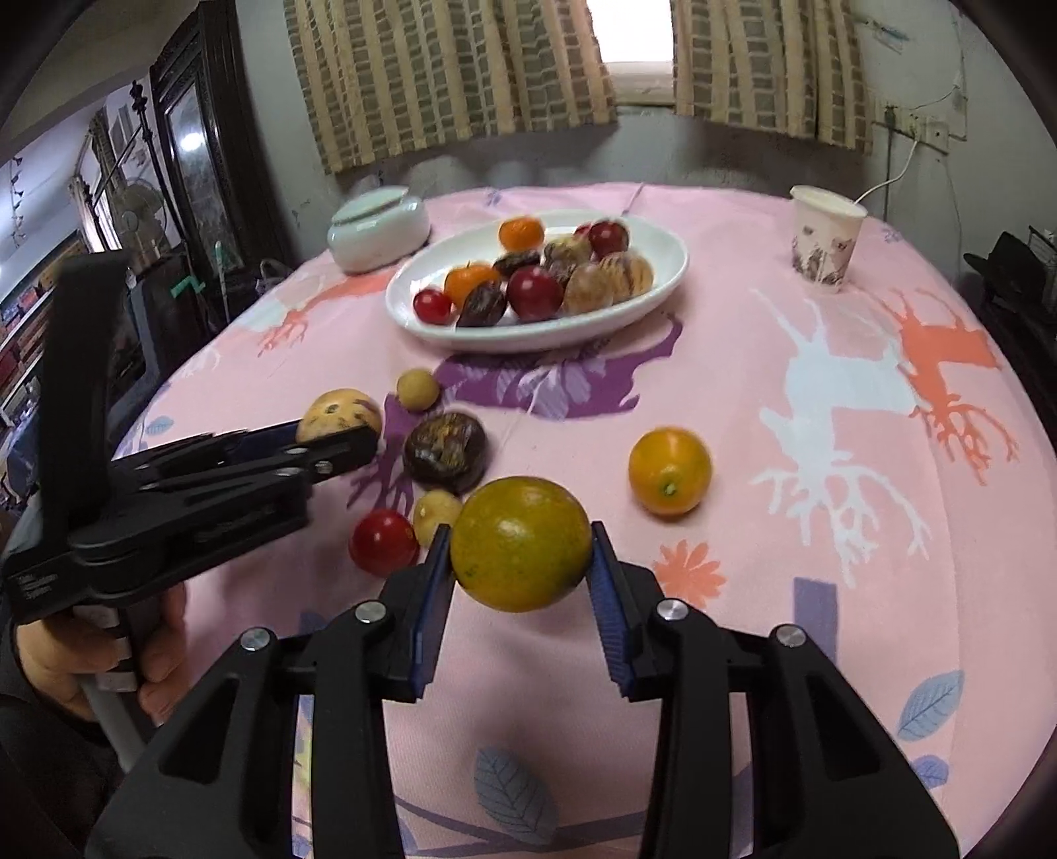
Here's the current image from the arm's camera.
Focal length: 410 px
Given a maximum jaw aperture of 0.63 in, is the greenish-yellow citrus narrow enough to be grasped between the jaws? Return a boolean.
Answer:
False
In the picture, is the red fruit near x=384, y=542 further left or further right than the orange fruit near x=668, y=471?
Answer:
left
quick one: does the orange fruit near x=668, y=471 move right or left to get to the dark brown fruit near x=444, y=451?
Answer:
left
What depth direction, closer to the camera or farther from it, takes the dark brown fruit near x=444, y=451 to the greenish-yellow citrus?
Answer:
closer
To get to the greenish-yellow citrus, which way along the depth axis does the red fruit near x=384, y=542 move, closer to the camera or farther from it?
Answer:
closer
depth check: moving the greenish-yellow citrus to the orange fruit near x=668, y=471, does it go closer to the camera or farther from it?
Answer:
farther
